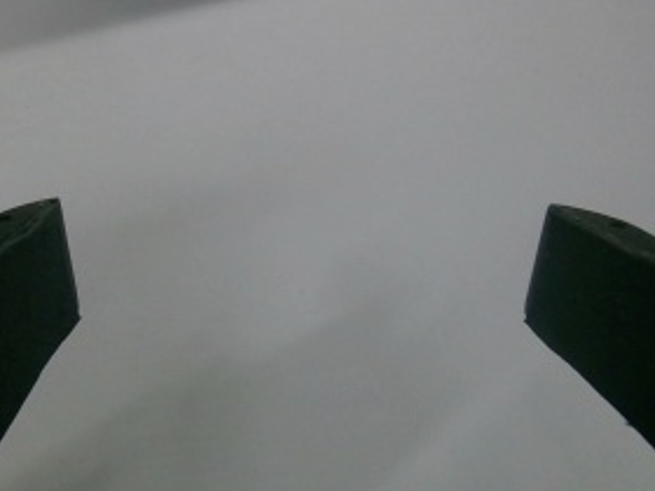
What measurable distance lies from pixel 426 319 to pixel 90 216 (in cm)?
11.3

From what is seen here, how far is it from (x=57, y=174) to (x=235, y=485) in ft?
0.381

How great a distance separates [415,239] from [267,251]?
0.174 ft

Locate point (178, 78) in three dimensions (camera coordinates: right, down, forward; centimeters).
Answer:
(-6.2, -7.0, 20.5)

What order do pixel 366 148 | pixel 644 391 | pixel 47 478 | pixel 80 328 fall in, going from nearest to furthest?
pixel 644 391 → pixel 47 478 → pixel 80 328 → pixel 366 148

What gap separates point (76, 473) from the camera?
11.6 cm

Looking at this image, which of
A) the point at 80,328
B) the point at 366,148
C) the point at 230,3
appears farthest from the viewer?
the point at 230,3

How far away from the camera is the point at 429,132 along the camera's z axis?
218 millimetres

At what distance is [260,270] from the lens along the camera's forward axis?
0.161 metres

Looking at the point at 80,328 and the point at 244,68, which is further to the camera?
the point at 244,68

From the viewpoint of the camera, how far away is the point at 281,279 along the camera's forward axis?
6.34 inches

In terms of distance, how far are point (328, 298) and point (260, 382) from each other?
0.035 m

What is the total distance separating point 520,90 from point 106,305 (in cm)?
21.0

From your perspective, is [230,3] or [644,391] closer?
[644,391]

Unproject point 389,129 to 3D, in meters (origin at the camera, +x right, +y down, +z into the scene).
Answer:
(0.025, -0.048, 0.214)

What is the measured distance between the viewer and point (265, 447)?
13.1 cm

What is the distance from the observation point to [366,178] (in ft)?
0.639

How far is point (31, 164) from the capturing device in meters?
0.164

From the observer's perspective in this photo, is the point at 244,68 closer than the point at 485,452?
No

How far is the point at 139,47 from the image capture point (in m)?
0.210

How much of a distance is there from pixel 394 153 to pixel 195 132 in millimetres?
79

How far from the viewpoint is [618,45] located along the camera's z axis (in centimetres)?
29.4

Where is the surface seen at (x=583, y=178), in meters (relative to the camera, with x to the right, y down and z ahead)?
(0.105, -0.028, 0.222)
